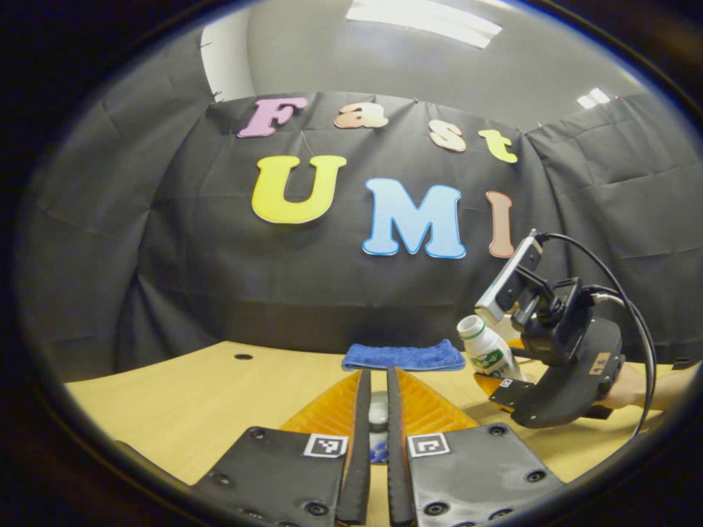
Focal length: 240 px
Q1. Say the depth of point (477,386).
A1. About 17.7 in.

Q2. What is the distance between point (217,312) and point (477,386), measured point to point?
A2. About 36.5 in.

Q3. What depth would a depth sensor at the camera report for point (448,200)?
A3. About 35.2 in.

Q4. In this photo, does point (389,114) lie less than 16 in from the point the shot was taken from? (Y/N)
A4. N.

Q5. Point (389,114) and point (510,138): distance?
A5. About 31.5 in.

